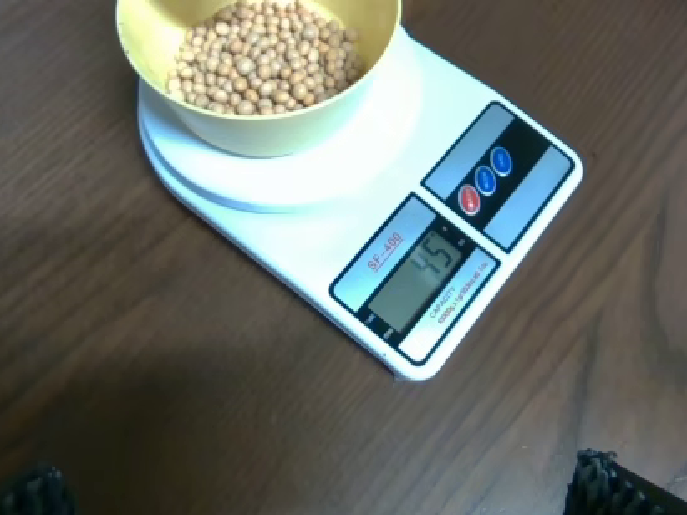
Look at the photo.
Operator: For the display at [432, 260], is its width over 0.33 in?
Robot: yes
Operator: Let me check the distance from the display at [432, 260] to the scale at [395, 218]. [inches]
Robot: 1.0
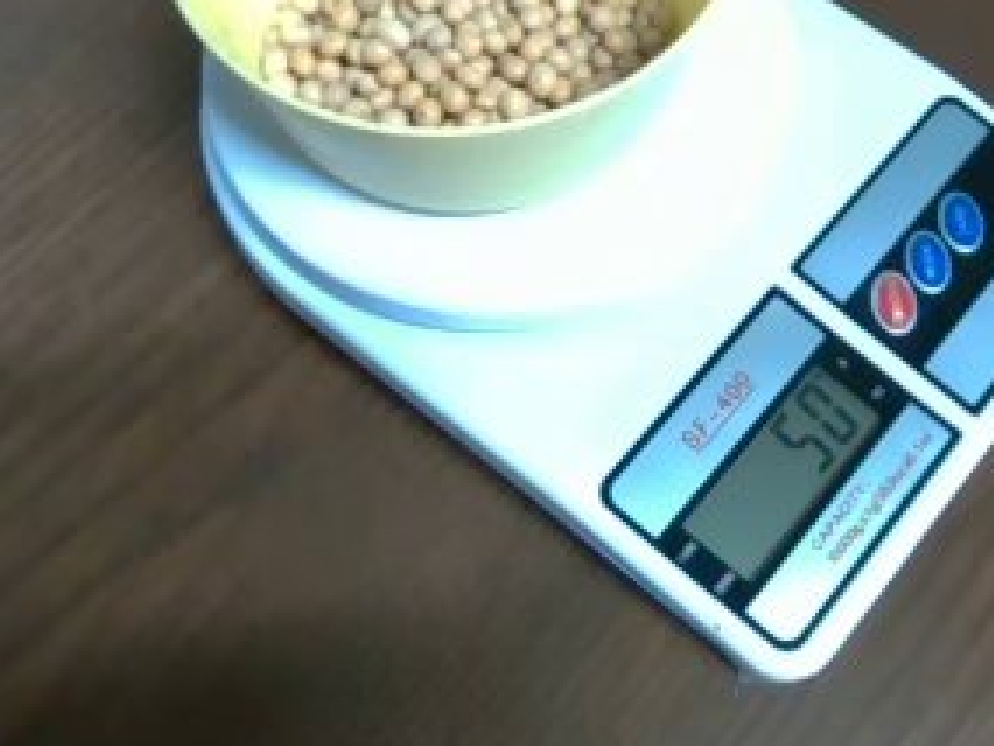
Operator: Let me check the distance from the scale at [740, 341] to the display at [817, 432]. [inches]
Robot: 1.1
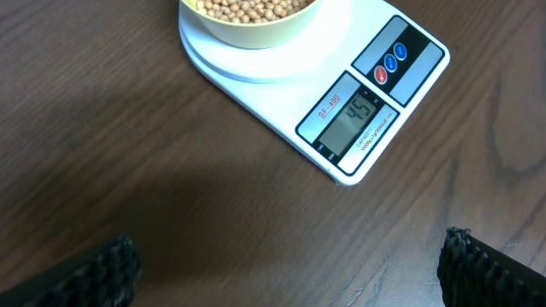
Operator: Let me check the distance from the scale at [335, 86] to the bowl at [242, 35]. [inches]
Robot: 3.2
